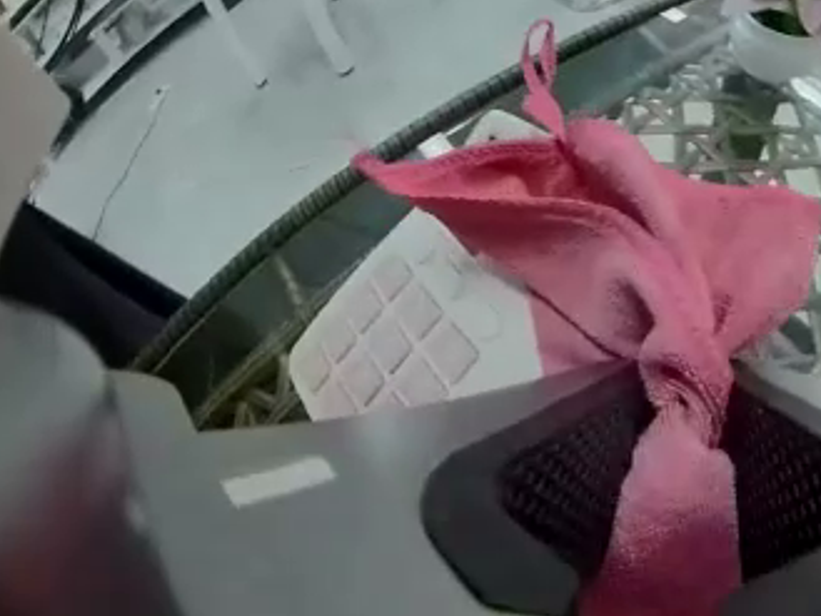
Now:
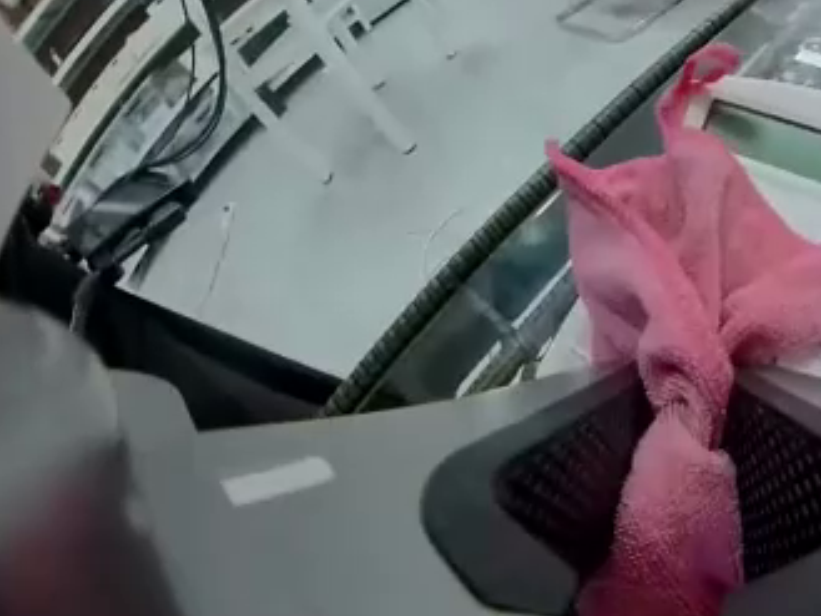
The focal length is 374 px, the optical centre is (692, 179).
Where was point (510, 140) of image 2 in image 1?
[446, 86]
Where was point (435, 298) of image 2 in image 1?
[256, 254]
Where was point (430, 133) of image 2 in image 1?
[371, 59]
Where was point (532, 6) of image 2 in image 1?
out of view
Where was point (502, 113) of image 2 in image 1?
[447, 56]
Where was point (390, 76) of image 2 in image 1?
out of view
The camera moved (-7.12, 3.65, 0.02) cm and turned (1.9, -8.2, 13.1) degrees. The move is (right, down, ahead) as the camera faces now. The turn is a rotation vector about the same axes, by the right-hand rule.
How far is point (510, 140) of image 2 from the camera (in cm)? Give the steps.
Match in image 1: (446, 86)
Lens distortion: too large to triangulate
Depth ≈ 126.0 cm
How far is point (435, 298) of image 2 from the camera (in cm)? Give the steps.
Match in image 1: (256, 254)
Lens distortion: too large to triangulate
Depth ≈ 15.8 cm
